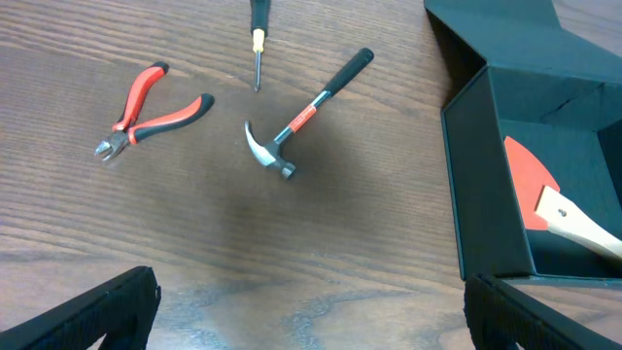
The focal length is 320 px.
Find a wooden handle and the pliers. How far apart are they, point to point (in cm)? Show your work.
Wooden handle: pixel (570, 224), depth ≈ 30.3 cm
Pliers: pixel (128, 132), depth ≈ 27.7 cm
Offset in the image plane ≈ 42.2 cm
Depth offset = 30.3 − 27.7 = 2.6 cm
Distance = √(offset in the image plane² + depth offset²) = √(42.2² + 2.6²) = 42.3 cm
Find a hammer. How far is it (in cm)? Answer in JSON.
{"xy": [266, 154], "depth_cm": 28.8}
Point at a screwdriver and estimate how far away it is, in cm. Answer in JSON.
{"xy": [259, 24], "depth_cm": 34.4}
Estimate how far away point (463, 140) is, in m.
0.302
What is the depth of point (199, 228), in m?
0.267
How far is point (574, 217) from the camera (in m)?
0.305
